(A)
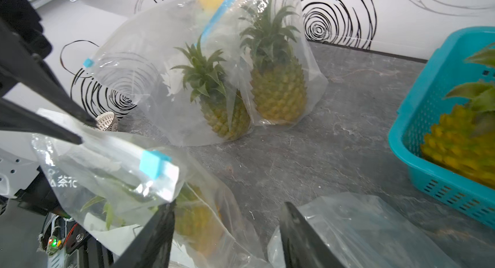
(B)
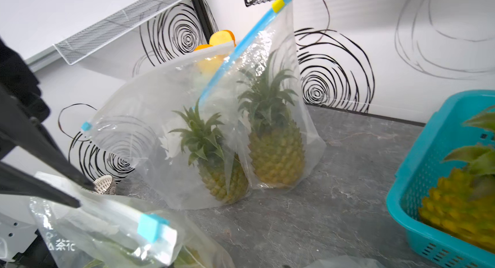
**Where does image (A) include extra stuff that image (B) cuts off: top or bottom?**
bottom

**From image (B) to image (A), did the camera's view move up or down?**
down

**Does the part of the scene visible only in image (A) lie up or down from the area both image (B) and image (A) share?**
down

